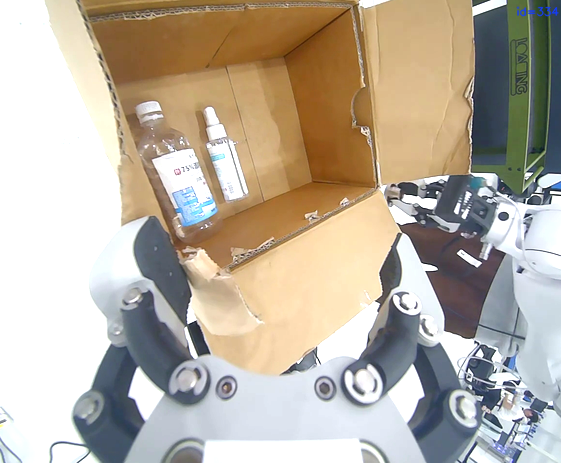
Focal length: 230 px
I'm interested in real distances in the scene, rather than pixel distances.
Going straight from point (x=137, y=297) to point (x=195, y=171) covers 24.6 cm.
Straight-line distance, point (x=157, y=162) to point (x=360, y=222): 26.5 cm.
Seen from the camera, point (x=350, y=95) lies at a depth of 31.1 cm.
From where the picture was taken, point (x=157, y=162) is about 26.6 cm away.
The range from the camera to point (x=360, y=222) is 31.0 cm.
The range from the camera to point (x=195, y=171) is 29.0 cm.
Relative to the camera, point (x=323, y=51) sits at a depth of 31.1 cm.
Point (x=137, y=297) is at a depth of 7.4 cm.
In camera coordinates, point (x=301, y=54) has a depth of 34.2 cm.
